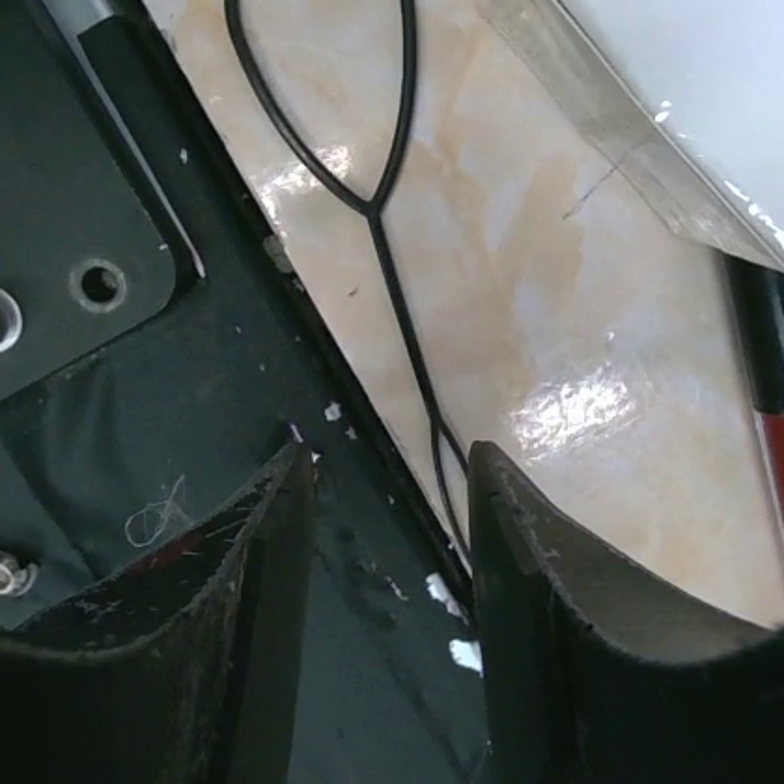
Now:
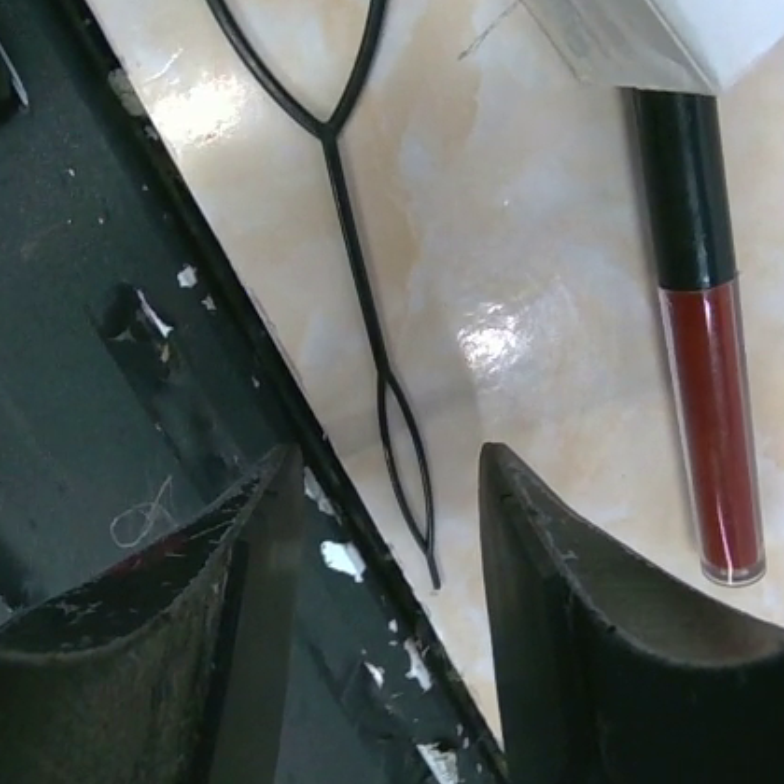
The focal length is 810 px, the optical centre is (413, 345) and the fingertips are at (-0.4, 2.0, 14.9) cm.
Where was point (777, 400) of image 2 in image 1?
out of view
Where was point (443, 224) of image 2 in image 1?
[554, 359]
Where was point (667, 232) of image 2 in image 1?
[759, 362]
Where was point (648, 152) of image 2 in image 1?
[738, 293]
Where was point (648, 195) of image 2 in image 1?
[740, 328]
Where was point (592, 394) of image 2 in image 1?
[696, 505]
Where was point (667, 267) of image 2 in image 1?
[761, 393]
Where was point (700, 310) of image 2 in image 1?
out of view
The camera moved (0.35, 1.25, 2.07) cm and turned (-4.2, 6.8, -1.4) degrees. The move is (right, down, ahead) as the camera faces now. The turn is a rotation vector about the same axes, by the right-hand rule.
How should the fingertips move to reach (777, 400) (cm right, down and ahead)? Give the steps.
Match in image 1: out of view, so can't triangulate
Depth ~ 16.3 cm
Right of the camera = (x - centre x) * depth / focal length = (777 - 413) * 16.3 / 810 = 7.3 cm
Down from the camera = (y - centre y) * depth / focal length = (400 - 345) * 16.3 / 810 = 1.1 cm
Offset = (right, down, depth) - fingertips = (7.3, 1.1, 16.3) - (-0.4, 2.0, 14.9) = (7.7, -0.9, 1.4) cm
Between the fingers? no
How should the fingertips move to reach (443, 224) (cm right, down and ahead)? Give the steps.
Match in image 1: (554, 359)
Lens distortion: small
With the camera's turn undone = (554, 359) rotated by (4.2, -6.8, 1.4) degrees = (457, 302)
Shift in y = 302 - 224 = 78 px
Pixels from centre = 302 - 345 = -43 px
Depth = (focal length * move down - pixels from centre * move ahead) / shift = (810 * 1.25 - (-43) * 2.07) / 78 = (1012.5 - (-89.01)) / 78 = 1101.51 / 78 = 14.1 cm
Right of the camera = (x - centre x) * depth / focal length = (443 - 413) * 14.1 / 810 = 0.5 cm
Down from the camera = (y - centre y) * depth / focal length = (224 - 345) * 14.1 / 810 = -2.1 cm
Offset = (right, down, depth) - fingertips = (0.5, -2.1, 14.1) - (-0.4, 2.0, 14.9) = (0.9, -4.1, -0.8) cm
Between the fingers? no
